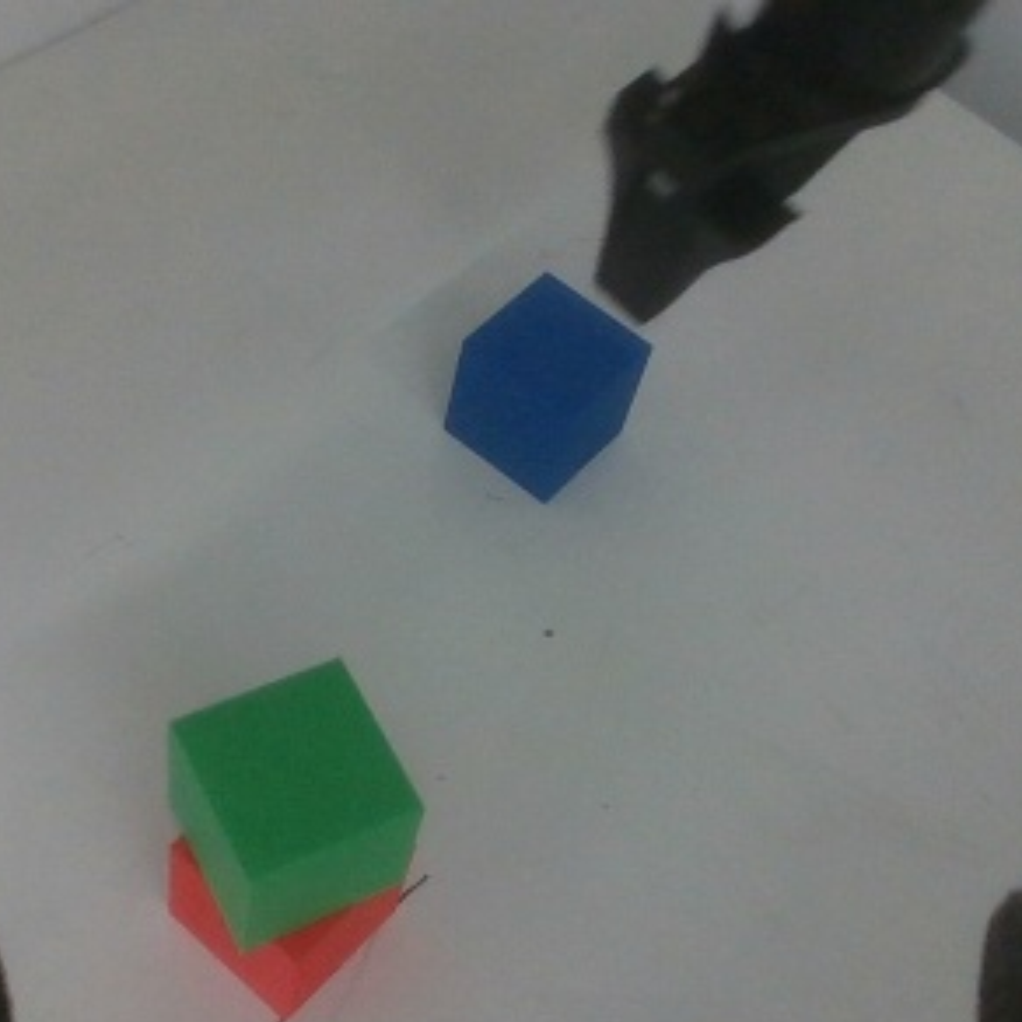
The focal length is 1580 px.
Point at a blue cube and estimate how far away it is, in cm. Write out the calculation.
Location: (551, 365)
Opposite edges: (472, 330), (612, 435)
Apparent size = sqrt((612 - 472)^2 + (435 - 330)^2) = 175 px
Real size: about 6.8 cm
Distance from the camera = focal length * real size / apparent size = 1580 * 6.8 / 175 = 61.4 cm
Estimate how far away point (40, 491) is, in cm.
59.3
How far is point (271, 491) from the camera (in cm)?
60.6
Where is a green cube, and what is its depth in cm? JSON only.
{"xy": [295, 803], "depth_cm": 40.7}
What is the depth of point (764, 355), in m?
0.677
